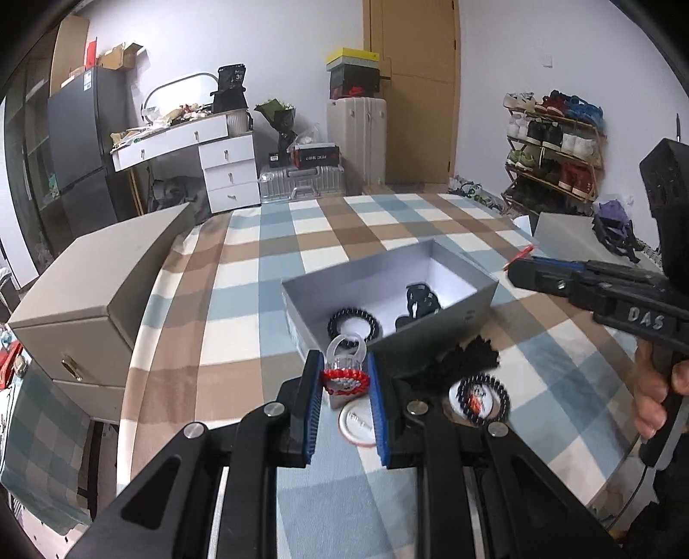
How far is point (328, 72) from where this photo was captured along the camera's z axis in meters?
1.411

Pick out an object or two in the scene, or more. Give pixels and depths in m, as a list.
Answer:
- black scrunchie (467, 359): 0.214 m
- white disc (360, 426): 0.182 m

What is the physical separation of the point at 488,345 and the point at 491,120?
217.1 centimetres

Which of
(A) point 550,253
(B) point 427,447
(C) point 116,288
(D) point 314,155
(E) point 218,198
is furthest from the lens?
(E) point 218,198

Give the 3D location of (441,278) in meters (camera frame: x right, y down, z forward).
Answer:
(0.112, -0.018, 0.296)

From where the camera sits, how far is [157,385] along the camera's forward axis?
197 millimetres

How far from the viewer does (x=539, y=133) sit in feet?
3.094

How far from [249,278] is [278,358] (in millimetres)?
144

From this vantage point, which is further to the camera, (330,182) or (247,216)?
(330,182)

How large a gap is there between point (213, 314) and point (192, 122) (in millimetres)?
1470

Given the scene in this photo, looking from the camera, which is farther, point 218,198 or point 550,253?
point 218,198

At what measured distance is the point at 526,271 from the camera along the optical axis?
0.133 meters

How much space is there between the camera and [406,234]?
1.434 ft

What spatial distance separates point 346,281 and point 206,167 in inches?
59.78

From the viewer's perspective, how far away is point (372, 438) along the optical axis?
0.566ft

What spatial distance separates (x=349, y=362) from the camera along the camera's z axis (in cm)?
11.5

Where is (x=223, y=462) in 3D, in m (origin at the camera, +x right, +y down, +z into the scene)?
(-0.037, 0.051, 0.063)

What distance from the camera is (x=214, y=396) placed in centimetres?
19.7
